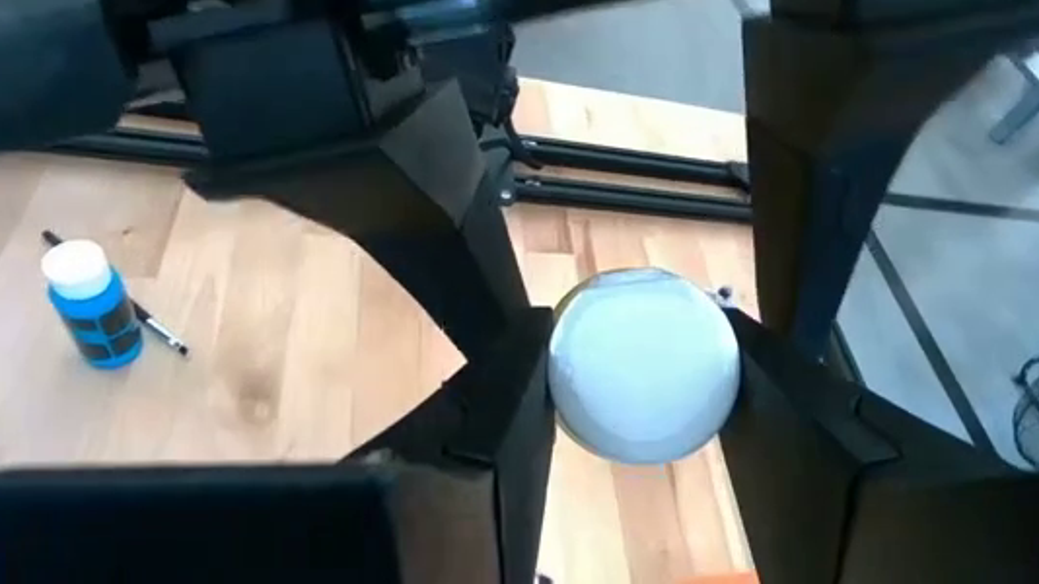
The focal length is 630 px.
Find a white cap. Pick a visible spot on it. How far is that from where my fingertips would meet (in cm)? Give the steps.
Where the fingertips would meet: at (640, 336), depth ~ 10.9 cm
White cap: at (72, 261), depth ~ 34.4 cm
Forward = object depth - fingertip depth = 34.4 - 10.9 = 23.5 cm
Right of the fingertips ~ -28.9 cm
Down from the fingertips ~ 0.0 cm
Total distance = sqrt(forward**2 + right**2 + down**2) = sqrt(23.5**2 + (-28.9)**2 + 0.0**2) = 37.2 cm
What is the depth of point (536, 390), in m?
0.081
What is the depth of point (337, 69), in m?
0.084
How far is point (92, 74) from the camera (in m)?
0.076
